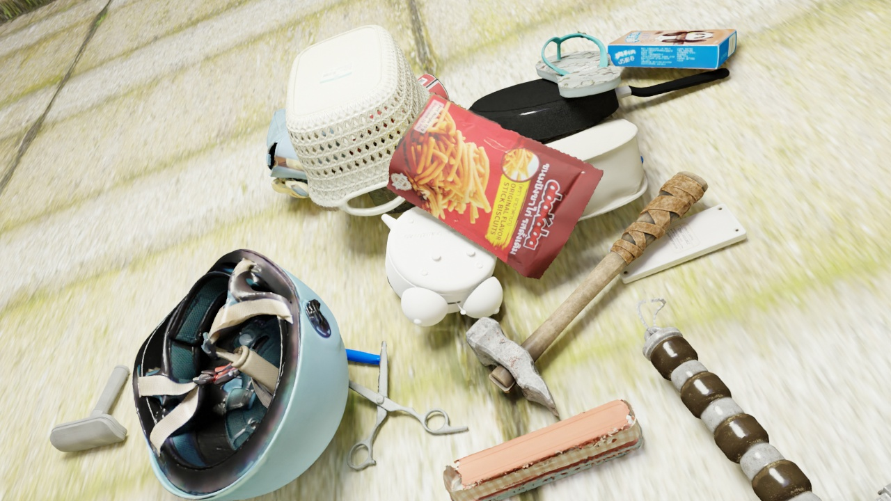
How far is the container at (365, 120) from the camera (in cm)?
82.1
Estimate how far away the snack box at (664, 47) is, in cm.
88.5
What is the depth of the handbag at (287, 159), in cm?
98.1
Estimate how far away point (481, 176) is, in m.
0.661
